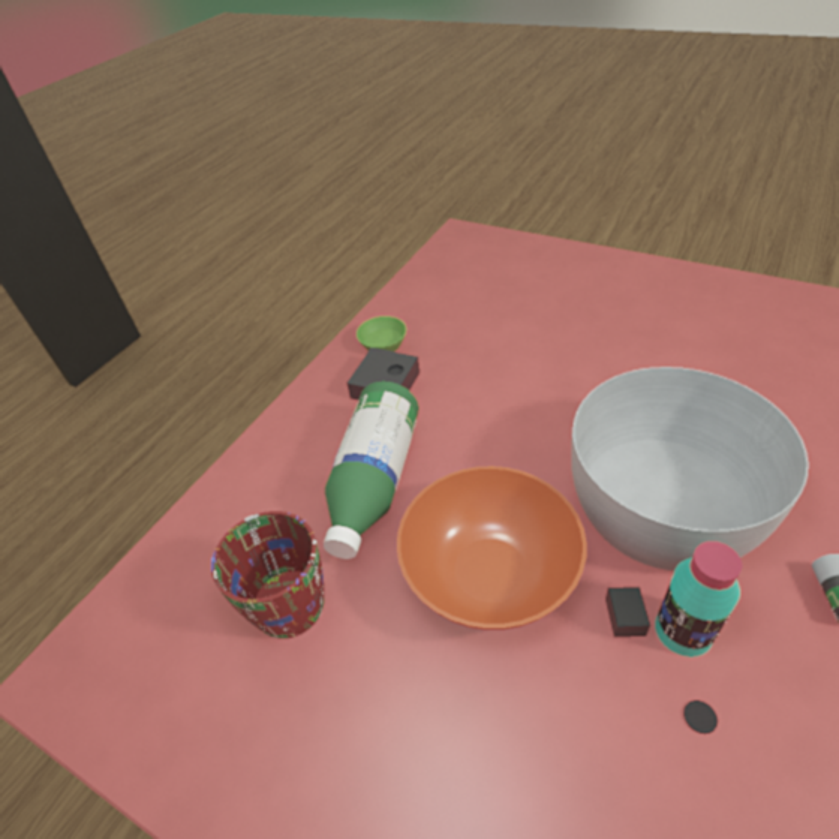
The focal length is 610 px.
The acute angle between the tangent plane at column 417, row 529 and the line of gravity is 27 deg.
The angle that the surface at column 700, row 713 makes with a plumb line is 90 deg.
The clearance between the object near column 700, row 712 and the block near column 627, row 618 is 5 cm.
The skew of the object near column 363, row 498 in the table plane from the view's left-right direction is 78 deg.
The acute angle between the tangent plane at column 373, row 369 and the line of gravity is 90 deg.
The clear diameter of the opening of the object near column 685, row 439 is 18 cm.
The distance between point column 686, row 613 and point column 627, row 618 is 5 cm.
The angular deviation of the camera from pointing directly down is 44 deg.
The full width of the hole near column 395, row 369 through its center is 2 cm.
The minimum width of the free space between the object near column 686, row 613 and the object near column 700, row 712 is 3 cm.
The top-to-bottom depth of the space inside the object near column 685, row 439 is 8 cm.
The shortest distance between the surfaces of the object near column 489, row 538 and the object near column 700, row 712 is 11 cm.
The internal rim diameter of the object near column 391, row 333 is 6 cm.
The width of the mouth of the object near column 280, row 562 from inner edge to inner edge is 8 cm.
